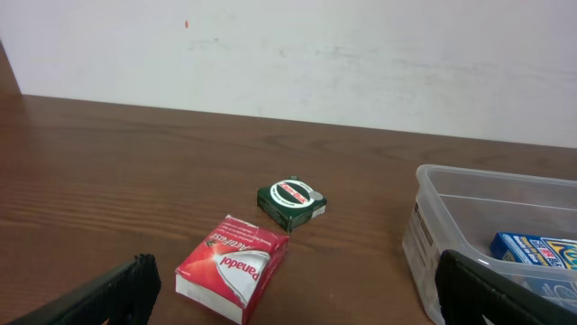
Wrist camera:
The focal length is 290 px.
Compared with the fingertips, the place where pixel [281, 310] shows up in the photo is lower.
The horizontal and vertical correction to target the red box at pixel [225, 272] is 0.054 m to the left and 0.118 m down.
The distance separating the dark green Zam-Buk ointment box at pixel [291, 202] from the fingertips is 0.252 m.
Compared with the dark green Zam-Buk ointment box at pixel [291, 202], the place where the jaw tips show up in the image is lower.
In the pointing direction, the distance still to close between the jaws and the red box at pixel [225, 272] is 0.110 m.
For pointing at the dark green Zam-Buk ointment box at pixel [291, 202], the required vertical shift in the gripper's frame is down.
